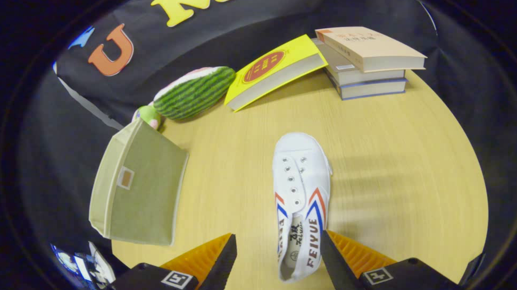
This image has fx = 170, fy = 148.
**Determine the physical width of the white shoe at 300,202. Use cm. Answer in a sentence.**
A grasp on the white shoe at 300,202 requires a jaw opening of about 6.8 cm.

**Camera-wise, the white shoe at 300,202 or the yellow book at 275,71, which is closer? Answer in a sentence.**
Of the two, the white shoe at 300,202 and the yellow book at 275,71, the one nearest the camera is the white shoe.

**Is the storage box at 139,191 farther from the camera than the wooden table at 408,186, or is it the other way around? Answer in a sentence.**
Comparing the storage box at 139,191 with the wooden table at 408,186, the object at greater depth is the storage box.

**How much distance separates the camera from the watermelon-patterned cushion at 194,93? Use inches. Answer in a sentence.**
Measured from the camera, the watermelon-patterned cushion at 194,93 is 15.6 in away.

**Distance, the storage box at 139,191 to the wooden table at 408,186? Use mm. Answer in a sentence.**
The 3D distance between the storage box at 139,191 and the wooden table at 408,186 comes to 483 mm.

